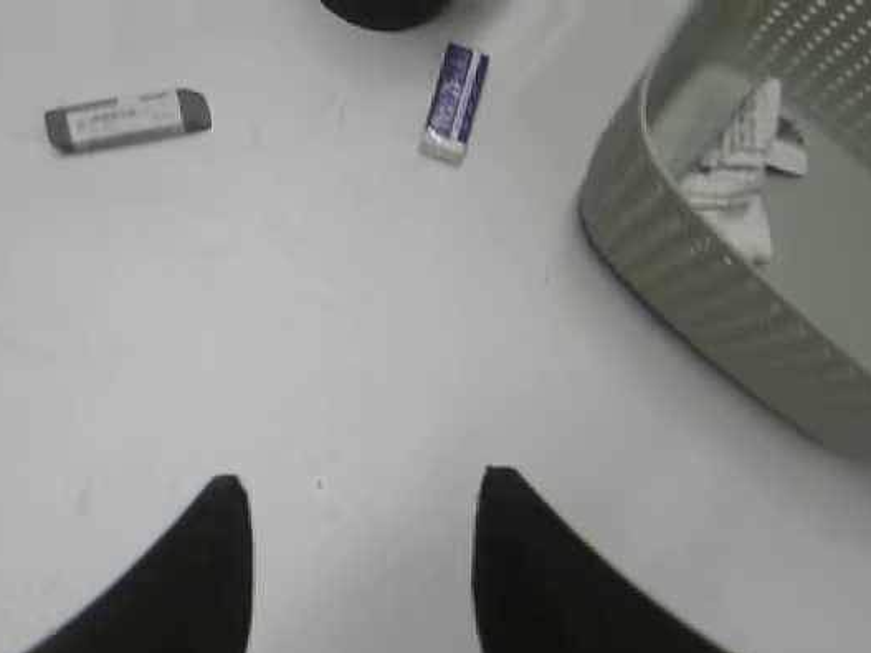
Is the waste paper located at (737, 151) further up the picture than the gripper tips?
Yes.
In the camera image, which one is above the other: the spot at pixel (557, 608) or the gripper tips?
In the camera image, the gripper tips are above the spot at pixel (557, 608).
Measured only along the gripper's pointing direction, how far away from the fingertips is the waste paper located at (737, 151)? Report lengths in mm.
250 mm forward.
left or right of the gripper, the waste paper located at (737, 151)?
I'd say right.
